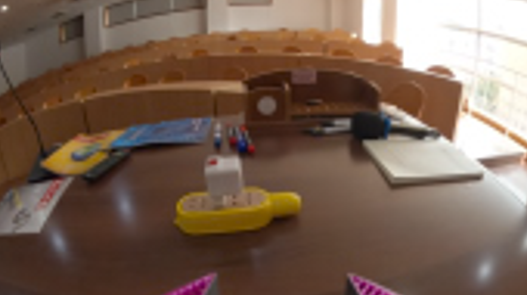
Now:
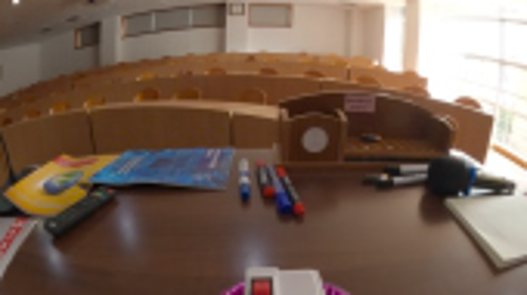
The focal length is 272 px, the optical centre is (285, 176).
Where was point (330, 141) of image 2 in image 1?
[278, 105]
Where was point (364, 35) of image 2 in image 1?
[343, 9]
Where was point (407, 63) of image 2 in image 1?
[386, 35]
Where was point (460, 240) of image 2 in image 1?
[364, 166]
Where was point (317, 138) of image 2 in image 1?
[268, 104]
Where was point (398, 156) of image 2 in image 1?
[334, 114]
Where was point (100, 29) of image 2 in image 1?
[84, 22]
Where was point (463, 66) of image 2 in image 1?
[441, 37]
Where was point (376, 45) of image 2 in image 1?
[356, 18]
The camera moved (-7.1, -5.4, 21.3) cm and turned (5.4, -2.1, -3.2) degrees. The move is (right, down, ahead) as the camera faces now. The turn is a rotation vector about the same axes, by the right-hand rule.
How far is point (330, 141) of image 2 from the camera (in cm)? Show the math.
In image 1: (278, 105)
Lens distortion: small
Corrected for the turn = (278, 105) rotated by (-5.4, 2.1, 3.2) degrees = (291, 132)
Disparity in x = 291 − 330 = -39 px
Pixels from centre = 291 − 285 = 6 px
Depth = (focal length × move right − pixels from centre × move ahead) ÷ disparity = (272 × (-7.1) − 6 × 21.3) ÷ (-39) = (-1931.2 − 127.8) ÷ (-39) = -2059 ÷ (-39) = 52.8 cm
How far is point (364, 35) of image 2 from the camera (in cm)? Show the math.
In image 1: (343, 9)
Lens distortion: too large to triangulate
Depth by eye ≈ 631.9 cm
